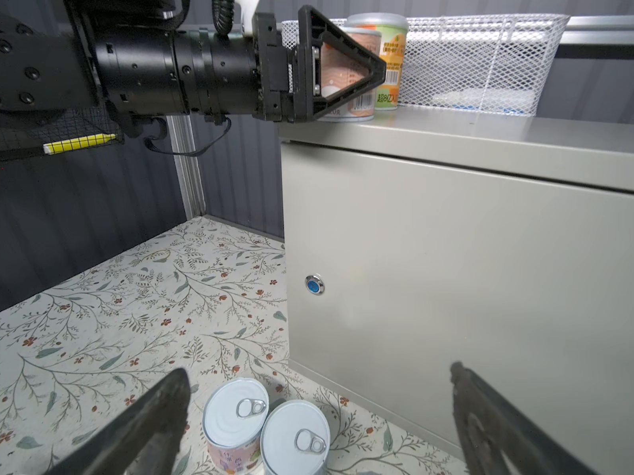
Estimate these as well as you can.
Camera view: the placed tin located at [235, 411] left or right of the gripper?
Left
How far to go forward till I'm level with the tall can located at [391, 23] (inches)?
11.1 in
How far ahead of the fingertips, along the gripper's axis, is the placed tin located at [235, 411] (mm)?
127 mm
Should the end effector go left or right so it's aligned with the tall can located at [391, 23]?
Right
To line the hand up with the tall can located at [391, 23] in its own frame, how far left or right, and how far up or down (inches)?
Right: 3.0 in; up: 5.7 in
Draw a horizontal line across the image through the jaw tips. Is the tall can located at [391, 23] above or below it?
Above
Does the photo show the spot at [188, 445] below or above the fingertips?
Below
